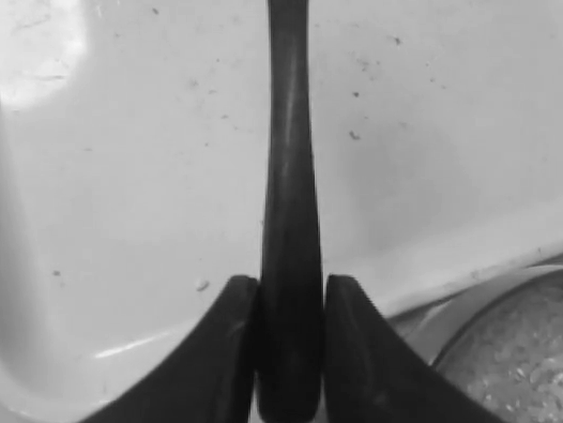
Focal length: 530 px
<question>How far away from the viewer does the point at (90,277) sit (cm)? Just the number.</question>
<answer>16.7</answer>
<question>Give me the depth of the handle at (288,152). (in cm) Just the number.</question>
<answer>10.8</answer>
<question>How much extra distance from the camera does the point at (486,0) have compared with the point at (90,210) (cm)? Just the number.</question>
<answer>4.8</answer>
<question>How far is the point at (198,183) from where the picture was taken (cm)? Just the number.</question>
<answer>17.9</answer>
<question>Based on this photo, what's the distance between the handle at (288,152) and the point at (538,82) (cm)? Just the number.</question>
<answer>16.0</answer>
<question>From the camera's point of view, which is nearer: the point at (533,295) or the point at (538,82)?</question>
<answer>point at (533,295)</answer>
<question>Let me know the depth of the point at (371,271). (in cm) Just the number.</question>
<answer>19.0</answer>
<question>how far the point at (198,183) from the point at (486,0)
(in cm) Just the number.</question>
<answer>14.6</answer>
